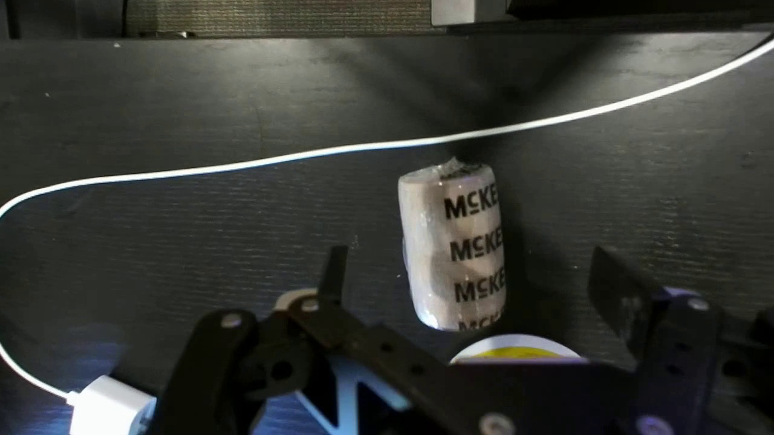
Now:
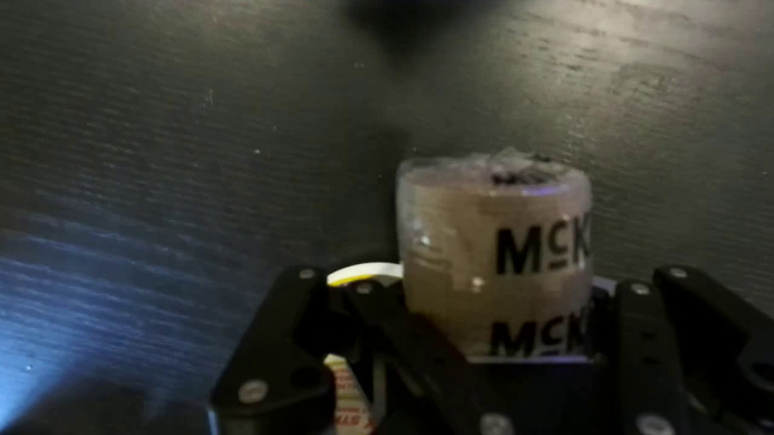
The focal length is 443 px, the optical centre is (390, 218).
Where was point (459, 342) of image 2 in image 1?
moved
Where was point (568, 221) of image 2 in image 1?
moved
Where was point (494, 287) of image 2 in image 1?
moved
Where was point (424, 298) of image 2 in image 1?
moved
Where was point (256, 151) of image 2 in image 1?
[398, 275]
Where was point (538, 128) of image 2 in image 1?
[641, 216]
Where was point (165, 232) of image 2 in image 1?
hidden
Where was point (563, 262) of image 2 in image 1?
moved
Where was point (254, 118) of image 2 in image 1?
[393, 251]
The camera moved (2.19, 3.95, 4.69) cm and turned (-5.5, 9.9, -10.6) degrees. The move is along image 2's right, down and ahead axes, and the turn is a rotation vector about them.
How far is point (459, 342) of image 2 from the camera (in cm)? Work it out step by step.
Same point in image 1: it moved, so can't triangulate
Estimated depth: about 12.4 cm
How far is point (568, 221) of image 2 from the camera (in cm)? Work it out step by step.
Same point in image 1: it moved, so can't triangulate
Estimated depth: about 12.0 cm
